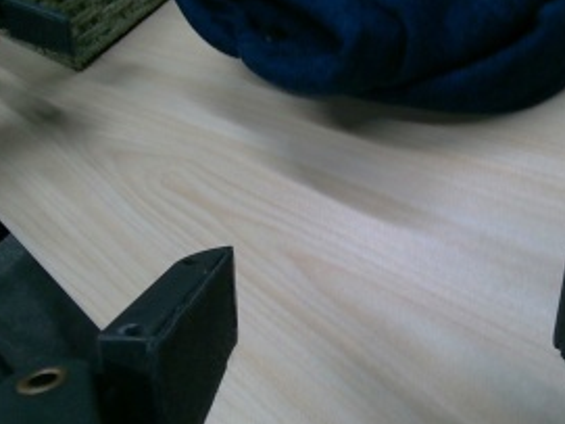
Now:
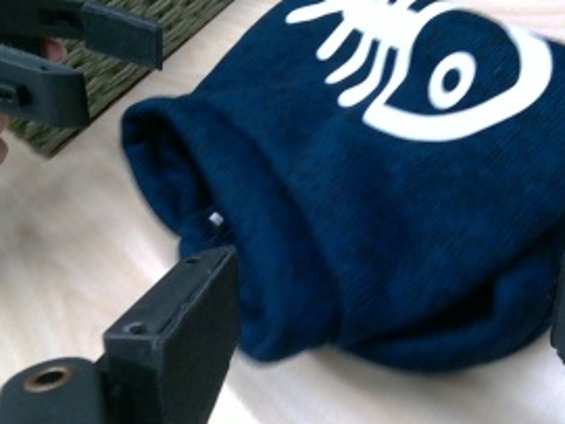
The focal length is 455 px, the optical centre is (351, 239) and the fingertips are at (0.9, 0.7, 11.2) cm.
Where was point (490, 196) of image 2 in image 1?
out of view
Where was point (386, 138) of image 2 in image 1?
out of view
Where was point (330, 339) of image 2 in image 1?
[390, 72]
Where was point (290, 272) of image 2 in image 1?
[358, 5]
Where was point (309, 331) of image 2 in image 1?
[371, 64]
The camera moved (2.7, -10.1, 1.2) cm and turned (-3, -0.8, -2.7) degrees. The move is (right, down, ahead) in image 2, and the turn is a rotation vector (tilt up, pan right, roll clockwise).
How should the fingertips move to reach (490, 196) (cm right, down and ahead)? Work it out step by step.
Match in image 1: out of view, so can't triangulate
Depth ~ 14.7 cm
Right of the camera = (x - centre x) * depth / focal length = (490 - 351) * 14.7 / 455 = 4.5 cm
Down from the camera = (y - centre y) * depth / focal length = (196 - 239) * 14.7 / 455 = -1.4 cm
From the fingertips = (right, down, depth) - fingertips = (4.5, -1.4, 14.7) - (0.9, 0.7, 11.2) = (3.6, -2.1, 3.5) cm
Between the fingers? no
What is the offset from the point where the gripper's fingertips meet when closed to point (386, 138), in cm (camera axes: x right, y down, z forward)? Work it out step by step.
Match in image 1: out of view, so can't triangulate
Depth ~ 17.8 cm
Right of the camera = (x - centre x) * depth / focal length = (386 - 351) * 17.8 / 455 = 1.4 cm
Down from the camera = (y - centre y) * depth / focal length = (138 - 239) * 17.8 / 455 = -4.0 cm
From the fingertips = (right, down, depth) - fingertips = (1.4, -4.0, 17.8) - (0.9, 0.7, 11.2) = (0.5, -4.7, 6.6) cm
Between the fingers? no
